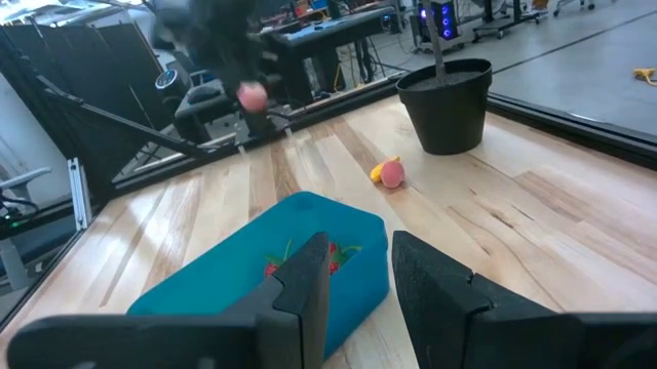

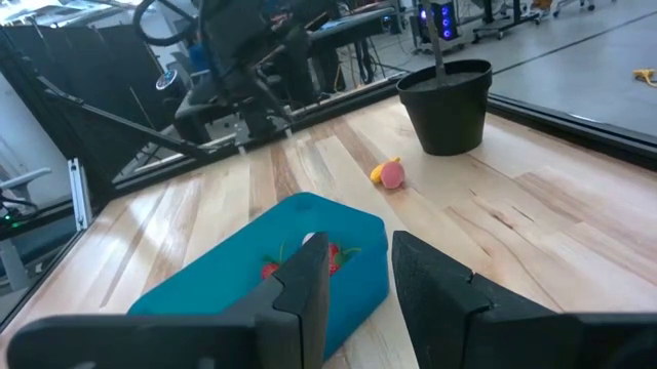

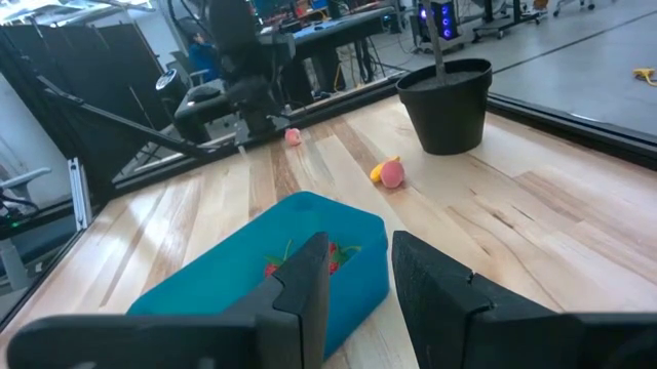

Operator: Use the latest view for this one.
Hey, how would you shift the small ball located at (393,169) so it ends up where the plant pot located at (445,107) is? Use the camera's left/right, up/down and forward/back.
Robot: 0.063m to the right, 0.075m up and 0.010m back
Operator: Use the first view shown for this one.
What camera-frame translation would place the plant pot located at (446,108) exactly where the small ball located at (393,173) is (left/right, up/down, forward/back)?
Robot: 0.063m to the left, 0.081m down and 0.009m forward
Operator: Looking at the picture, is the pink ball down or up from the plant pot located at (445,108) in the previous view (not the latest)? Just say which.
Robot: down
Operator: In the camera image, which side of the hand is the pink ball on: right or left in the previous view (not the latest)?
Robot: right
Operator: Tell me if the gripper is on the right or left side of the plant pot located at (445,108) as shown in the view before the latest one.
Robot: left
